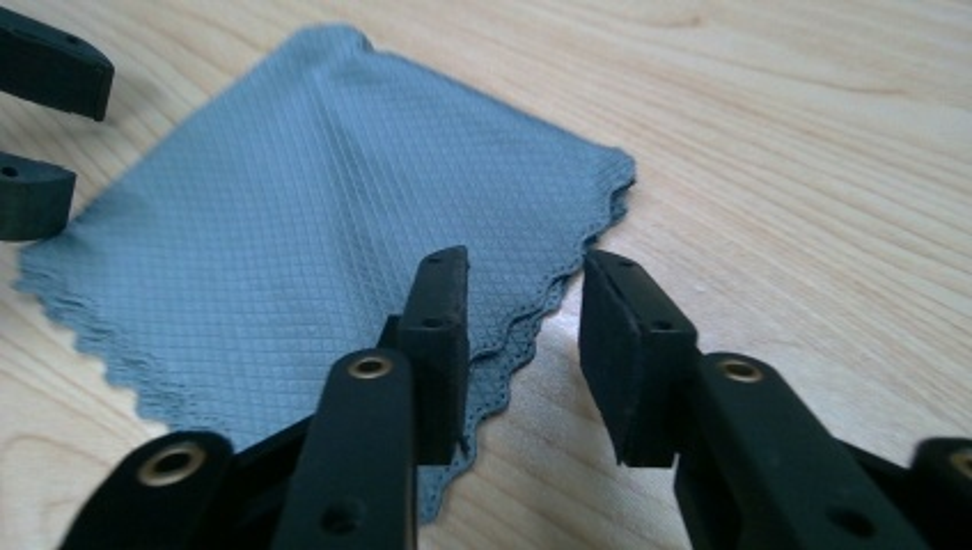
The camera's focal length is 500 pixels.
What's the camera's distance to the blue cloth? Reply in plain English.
The depth of the blue cloth is 13.3 cm.
